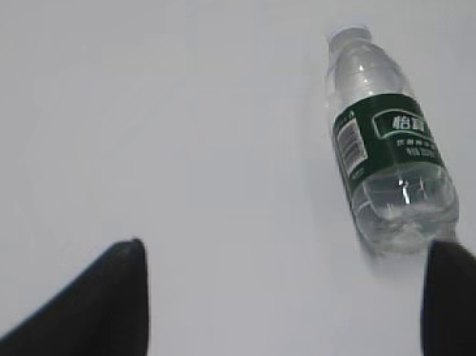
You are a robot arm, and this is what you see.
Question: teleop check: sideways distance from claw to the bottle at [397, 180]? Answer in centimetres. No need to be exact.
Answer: Right: 7 centimetres

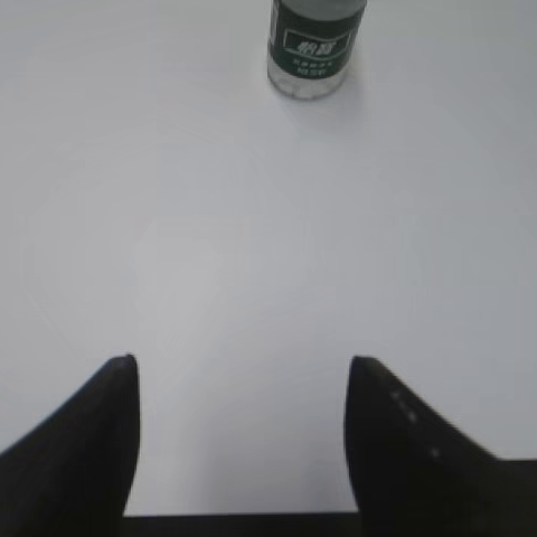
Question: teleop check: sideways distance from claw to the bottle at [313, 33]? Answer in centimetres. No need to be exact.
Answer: Right: 5 centimetres

